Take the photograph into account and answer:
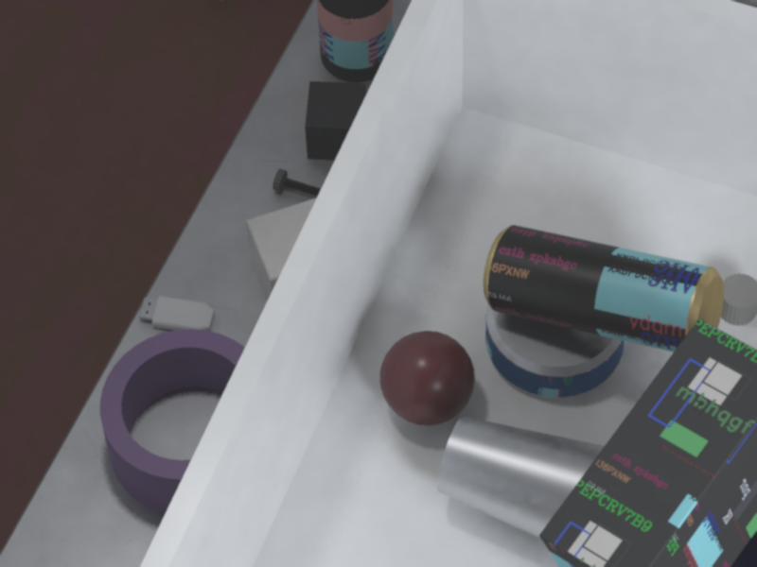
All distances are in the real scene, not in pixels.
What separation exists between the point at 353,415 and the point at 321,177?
6.99 inches

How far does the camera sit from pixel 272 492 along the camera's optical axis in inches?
59.81

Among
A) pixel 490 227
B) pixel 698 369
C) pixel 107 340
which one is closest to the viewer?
pixel 698 369

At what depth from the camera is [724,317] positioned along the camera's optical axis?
5.270 ft

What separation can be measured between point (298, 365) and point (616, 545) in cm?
23.5

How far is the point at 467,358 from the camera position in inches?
61.01

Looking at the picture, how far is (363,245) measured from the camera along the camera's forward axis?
5.079ft

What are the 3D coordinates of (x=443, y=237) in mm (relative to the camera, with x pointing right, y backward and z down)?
(41, -1645, -29)

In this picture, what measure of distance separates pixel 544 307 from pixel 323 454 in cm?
16.2

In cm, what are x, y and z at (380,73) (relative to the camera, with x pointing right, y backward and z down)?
(0.1, -150.7, -12.1)

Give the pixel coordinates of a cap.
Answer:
[739, 300]

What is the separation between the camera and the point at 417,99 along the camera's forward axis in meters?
1.567

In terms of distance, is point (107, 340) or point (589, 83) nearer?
point (589, 83)

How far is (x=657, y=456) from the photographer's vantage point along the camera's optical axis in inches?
53.52

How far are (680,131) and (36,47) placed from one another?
1014mm

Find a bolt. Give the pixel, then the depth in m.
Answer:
(291,183), 1.662 m

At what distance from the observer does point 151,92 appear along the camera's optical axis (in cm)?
246.5

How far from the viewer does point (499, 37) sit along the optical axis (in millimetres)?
1621

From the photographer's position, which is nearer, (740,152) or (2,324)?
(740,152)
